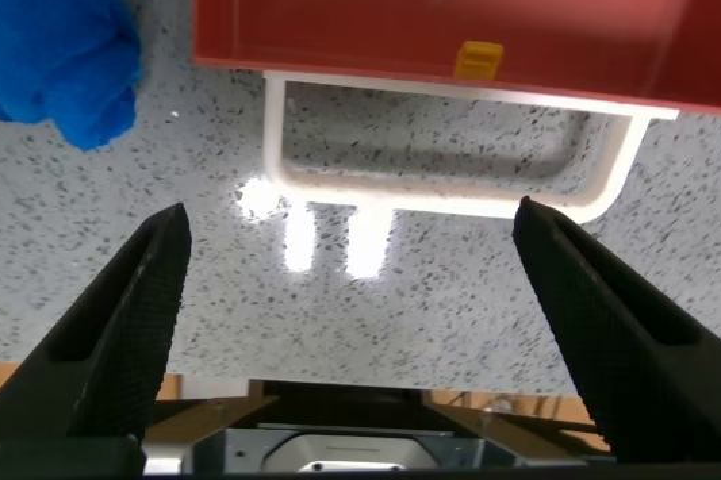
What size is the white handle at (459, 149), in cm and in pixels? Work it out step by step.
Actual size ≈ 14.8 cm
Opposite edges: (264, 133), (631, 164)
Apparent size = √((631 - 264)² + (164 - 133)²) = 368 px
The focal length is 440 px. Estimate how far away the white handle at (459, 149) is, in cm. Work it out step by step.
Distance = focal length · actual size / apparent size = 440 · 14.8 / 368 = 17.7 cm
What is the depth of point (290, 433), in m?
0.335
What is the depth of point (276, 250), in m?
0.224
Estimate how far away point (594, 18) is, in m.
0.185
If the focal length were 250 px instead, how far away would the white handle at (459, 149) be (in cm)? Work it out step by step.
Distance = focal length · actual size / apparent size = 250 · 14.8 / 368 = 10.1 cm
